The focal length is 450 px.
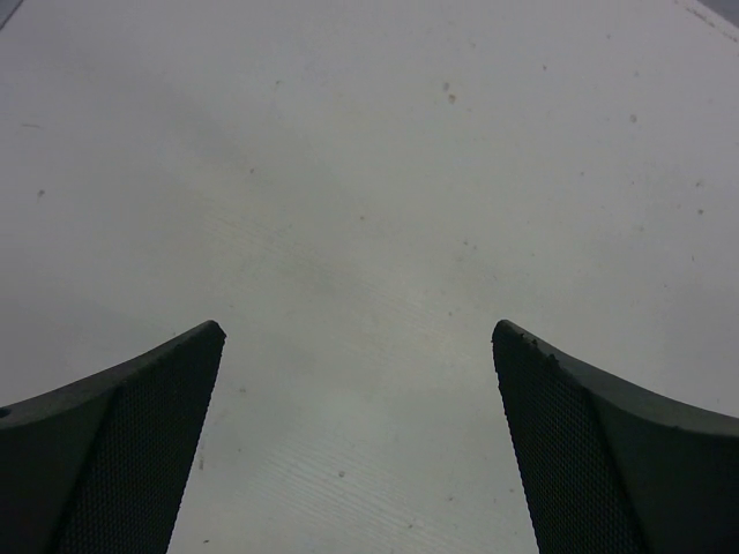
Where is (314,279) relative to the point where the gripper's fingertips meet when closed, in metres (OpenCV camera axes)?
(-0.038, -0.025, 0.186)

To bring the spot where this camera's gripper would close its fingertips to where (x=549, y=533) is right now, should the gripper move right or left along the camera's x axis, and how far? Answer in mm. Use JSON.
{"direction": "right", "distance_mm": 48}

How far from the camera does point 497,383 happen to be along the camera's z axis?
13.95 inches

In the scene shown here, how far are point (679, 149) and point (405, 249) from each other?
0.29 meters

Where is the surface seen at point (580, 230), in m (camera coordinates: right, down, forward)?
(0.176, -0.044, 0.389)

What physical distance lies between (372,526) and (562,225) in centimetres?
28.5

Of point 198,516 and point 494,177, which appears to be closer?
point 198,516

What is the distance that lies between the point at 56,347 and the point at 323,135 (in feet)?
0.78

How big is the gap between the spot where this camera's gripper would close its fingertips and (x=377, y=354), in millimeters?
192

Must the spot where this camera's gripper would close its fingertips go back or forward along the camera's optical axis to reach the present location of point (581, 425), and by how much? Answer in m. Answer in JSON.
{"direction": "back", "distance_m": 0.063}

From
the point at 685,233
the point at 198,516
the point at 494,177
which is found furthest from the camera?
the point at 685,233

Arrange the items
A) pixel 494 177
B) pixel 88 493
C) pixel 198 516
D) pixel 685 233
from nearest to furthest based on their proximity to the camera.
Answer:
pixel 88 493 < pixel 198 516 < pixel 494 177 < pixel 685 233

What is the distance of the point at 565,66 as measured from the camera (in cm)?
40.6

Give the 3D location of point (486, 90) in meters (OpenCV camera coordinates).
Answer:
(0.095, -0.164, 0.386)

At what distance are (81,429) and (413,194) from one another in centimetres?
30.6

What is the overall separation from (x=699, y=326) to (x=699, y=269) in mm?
52

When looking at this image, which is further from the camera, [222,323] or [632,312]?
[632,312]

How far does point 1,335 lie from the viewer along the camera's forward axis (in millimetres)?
287

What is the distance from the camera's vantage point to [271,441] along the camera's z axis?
1.032ft

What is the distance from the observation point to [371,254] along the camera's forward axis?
34.6 centimetres

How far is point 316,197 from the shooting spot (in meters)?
0.34

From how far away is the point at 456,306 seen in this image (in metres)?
0.36

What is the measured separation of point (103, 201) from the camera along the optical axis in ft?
1.02

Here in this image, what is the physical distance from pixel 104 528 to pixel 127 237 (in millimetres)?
264

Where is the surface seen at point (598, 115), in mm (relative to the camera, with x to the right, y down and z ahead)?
(203, -150, 408)

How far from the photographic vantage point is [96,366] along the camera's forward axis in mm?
296

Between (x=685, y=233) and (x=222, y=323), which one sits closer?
(x=222, y=323)
